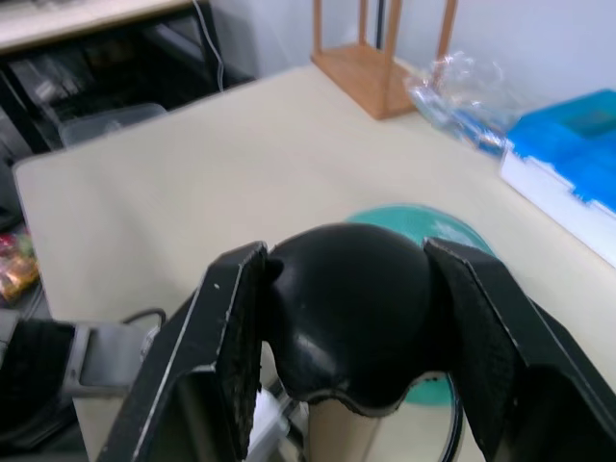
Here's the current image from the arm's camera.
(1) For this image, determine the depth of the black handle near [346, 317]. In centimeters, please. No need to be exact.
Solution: 7
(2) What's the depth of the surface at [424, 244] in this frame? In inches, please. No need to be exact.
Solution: 4
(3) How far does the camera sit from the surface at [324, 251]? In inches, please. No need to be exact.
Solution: 3
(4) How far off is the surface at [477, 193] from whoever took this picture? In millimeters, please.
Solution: 531
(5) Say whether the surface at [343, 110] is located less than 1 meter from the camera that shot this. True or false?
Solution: True
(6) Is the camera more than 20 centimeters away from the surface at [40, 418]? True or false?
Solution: True
